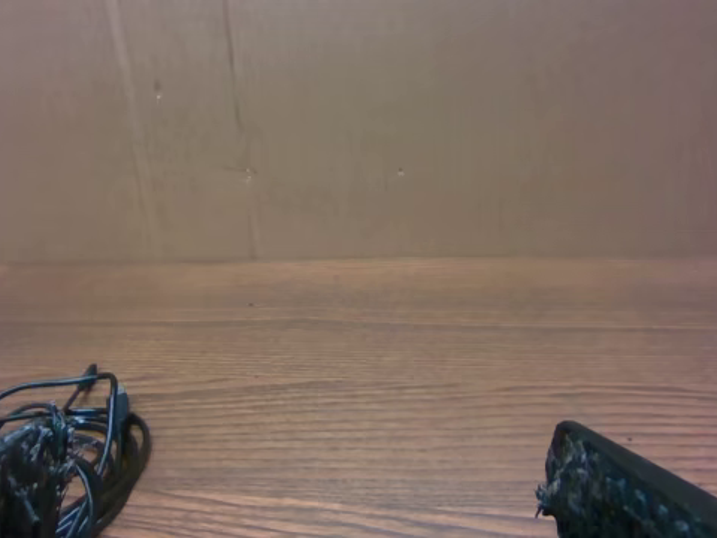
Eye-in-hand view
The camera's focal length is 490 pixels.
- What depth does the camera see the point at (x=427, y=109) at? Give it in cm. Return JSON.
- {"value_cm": 56.9}
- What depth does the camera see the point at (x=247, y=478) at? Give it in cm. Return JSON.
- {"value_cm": 32.0}
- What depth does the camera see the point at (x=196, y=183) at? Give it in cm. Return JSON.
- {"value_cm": 61.3}
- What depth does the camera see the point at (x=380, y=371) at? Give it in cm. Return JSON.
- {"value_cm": 42.2}
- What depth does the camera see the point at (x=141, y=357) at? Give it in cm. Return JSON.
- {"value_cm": 44.9}
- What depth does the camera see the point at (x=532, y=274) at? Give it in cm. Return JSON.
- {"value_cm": 58.1}
